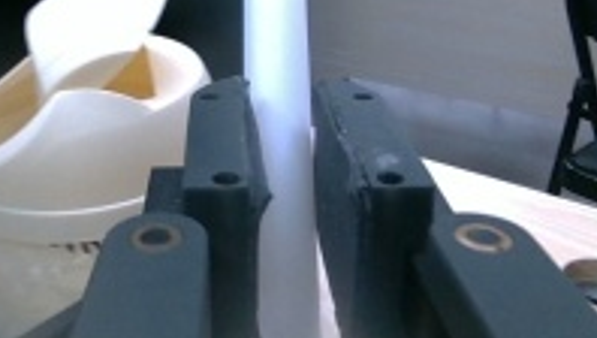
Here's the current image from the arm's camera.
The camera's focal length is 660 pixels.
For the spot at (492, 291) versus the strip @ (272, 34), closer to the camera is the spot at (492, 291).
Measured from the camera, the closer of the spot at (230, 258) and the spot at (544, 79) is the spot at (230, 258).
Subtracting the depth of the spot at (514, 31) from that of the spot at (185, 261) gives -145.8 cm.
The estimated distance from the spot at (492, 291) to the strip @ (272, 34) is 7.9 cm.
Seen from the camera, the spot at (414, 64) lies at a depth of 170.7 cm.
